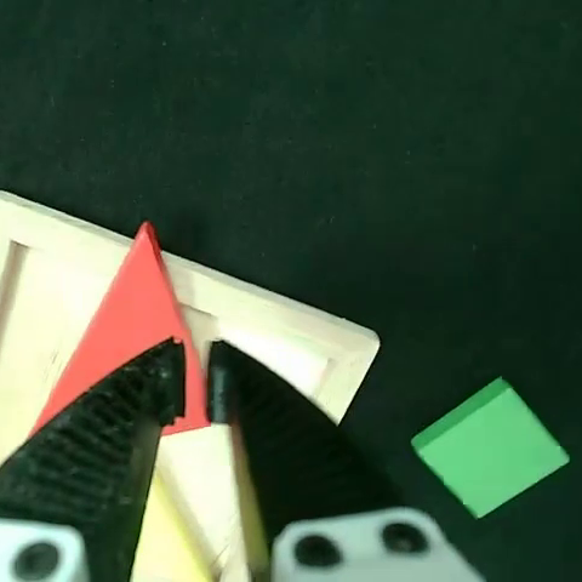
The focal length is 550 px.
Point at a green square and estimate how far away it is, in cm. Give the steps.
Location: (490, 449)
Edges: (444, 482), (536, 417)
Size in pixels = √((536 − 444)² + (482 − 417)²) = 113 px
True size ≈ 3.7 cm
Depth = focal length × true size / size in pixels = 550 × 3.7 / 113 = 18.0 cm
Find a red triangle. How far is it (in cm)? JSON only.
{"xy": [137, 315], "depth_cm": 17.0}
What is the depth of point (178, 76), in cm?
16.1
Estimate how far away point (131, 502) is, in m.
0.09
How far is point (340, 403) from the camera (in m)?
0.18
